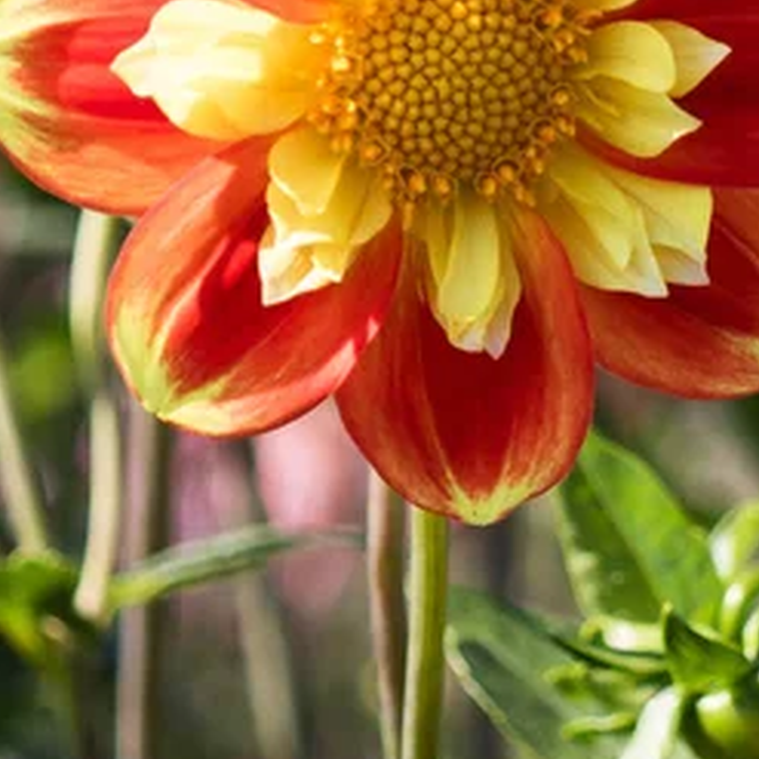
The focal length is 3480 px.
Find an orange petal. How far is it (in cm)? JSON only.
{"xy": [477, 394], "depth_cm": 36.8}
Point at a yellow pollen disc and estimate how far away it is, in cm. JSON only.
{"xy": [453, 72], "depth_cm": 38.4}
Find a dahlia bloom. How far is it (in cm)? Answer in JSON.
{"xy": [437, 59], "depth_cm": 38.3}
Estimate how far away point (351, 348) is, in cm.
36.5
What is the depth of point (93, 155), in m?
0.37
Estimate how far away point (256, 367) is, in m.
0.36
